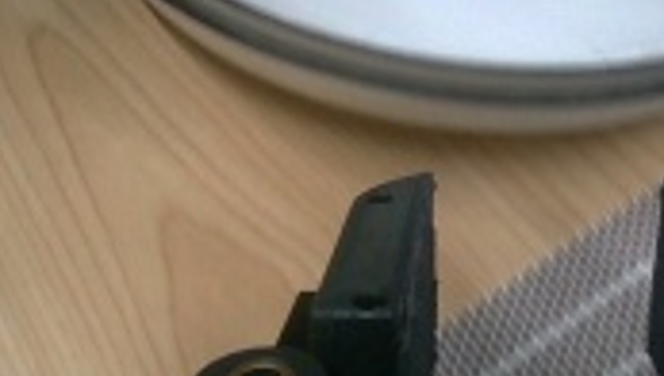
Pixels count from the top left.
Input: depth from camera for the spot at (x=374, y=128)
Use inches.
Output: About 6.8 in from the camera.
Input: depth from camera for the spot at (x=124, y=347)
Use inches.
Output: About 5.7 in from the camera.
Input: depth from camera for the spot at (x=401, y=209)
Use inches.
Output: About 3.7 in from the camera.
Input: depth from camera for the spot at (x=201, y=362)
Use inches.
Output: About 5.6 in from the camera.
